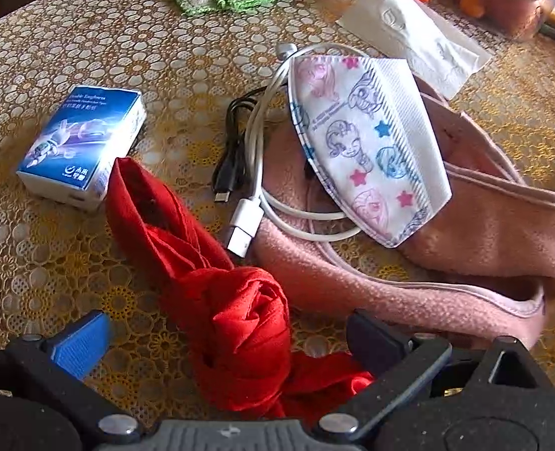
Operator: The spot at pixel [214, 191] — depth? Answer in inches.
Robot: Around 8.0 inches
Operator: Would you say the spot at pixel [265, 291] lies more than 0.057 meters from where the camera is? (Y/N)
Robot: Y
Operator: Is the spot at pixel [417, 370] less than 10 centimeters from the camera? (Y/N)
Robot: Y
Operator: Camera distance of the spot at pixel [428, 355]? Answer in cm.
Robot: Around 8.7 centimeters
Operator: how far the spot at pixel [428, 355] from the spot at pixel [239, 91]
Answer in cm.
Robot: Around 22.3 centimeters
